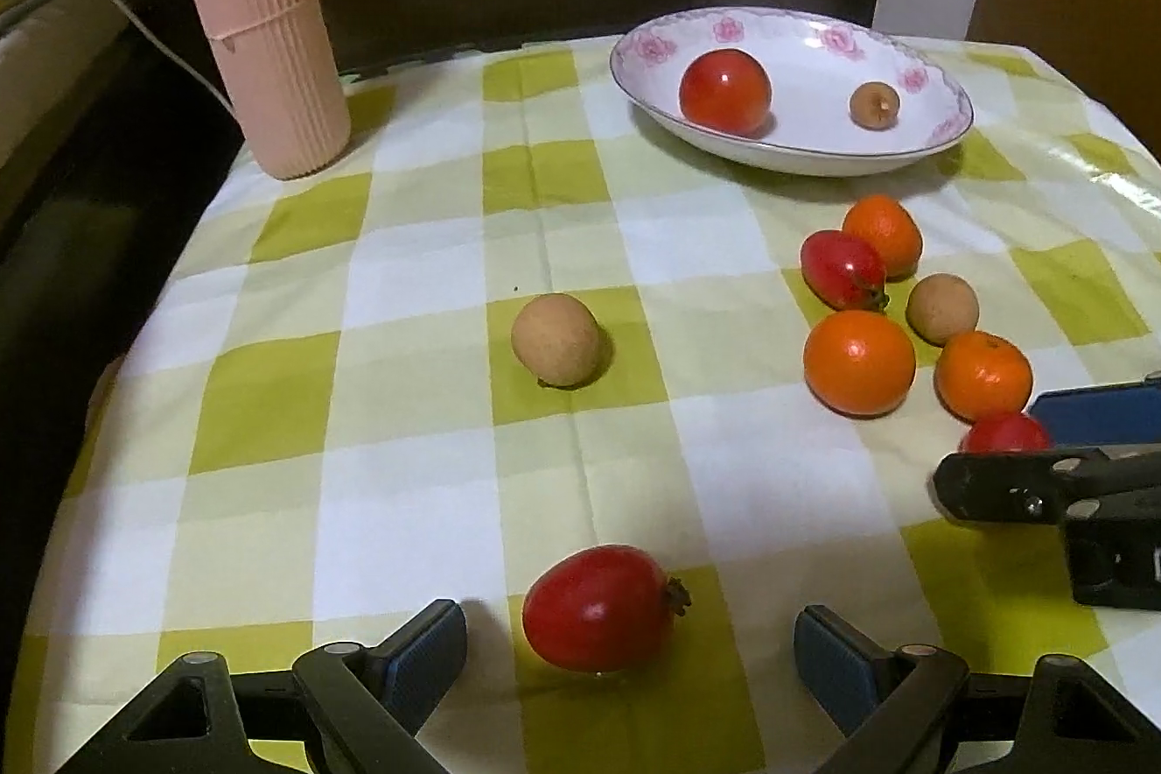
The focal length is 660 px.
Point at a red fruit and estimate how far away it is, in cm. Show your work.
Position in the image: (604, 609)
Opposite edges: (555, 665), (649, 556)
Size in pixels = √((649 − 555)² + (665 − 556)²) = 144 px
Actual size ≈ 3.4 cm
Depth = focal length × actual size / size in pixels = 660 × 3.4 / 144 = 15.6 cm
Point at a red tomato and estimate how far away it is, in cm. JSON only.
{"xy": [725, 88], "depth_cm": 25.7}
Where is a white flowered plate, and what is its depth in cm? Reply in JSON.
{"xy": [813, 60], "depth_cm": 32.7}
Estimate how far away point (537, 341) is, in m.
0.196
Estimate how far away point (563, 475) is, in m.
0.191
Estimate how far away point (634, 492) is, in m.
0.188
